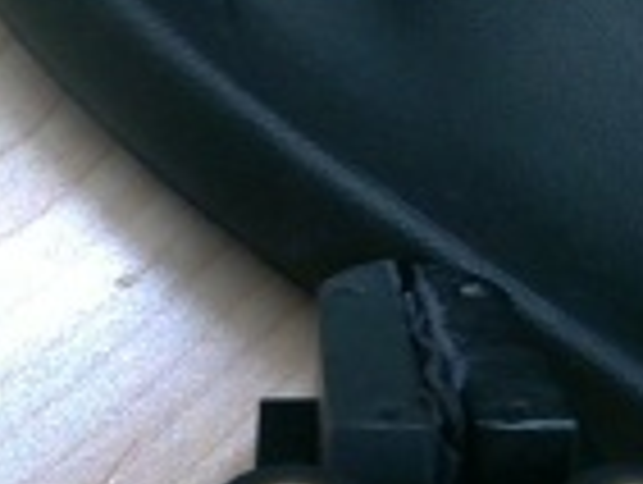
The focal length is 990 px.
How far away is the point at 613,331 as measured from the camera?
101 millimetres

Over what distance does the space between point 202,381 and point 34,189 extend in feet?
0.103

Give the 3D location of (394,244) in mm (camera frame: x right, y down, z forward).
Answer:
(7, 0, 102)

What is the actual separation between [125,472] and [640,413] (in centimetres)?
5.7

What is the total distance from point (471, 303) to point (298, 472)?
26mm

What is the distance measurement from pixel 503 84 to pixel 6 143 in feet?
0.200

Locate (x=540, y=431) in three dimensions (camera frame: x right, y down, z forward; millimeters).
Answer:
(17, 15, 75)

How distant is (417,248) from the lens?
102 mm

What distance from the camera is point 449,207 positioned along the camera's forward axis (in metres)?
0.106

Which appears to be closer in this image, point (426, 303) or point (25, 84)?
point (426, 303)

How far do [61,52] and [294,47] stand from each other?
27 mm

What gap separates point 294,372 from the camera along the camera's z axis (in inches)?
4.75

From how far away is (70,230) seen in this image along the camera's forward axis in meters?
0.121

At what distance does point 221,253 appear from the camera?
0.405 feet

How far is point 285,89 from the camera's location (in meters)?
0.107

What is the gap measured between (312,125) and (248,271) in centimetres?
2.4

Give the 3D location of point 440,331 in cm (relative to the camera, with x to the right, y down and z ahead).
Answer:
(1.1, 0.8, 8.9)

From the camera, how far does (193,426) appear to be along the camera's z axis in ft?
0.378

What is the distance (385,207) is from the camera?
4.01 inches
